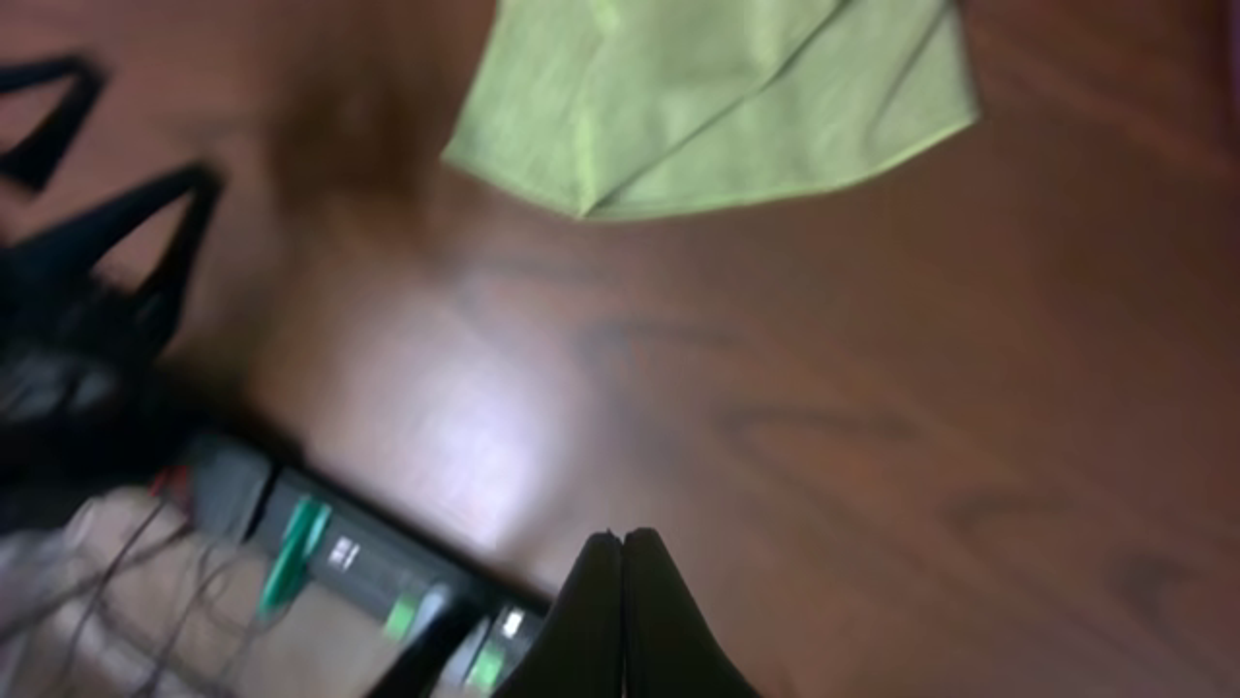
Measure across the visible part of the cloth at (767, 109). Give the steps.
Real size: about 29.2 cm
Opposite edges: (464, 109), (975, 109)
Apparent size = 975 - 464 = 511 px
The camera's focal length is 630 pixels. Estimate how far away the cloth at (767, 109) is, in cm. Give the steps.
Depth = focal length * real size / apparent size = 630 * 29.2 / 511 = 36.0 cm
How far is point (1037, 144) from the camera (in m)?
0.331
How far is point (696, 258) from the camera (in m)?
0.369
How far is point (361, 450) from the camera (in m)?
0.421
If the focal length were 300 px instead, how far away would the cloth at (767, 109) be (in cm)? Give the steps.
Depth = focal length * real size / apparent size = 300 * 29.2 / 511 = 17.1 cm
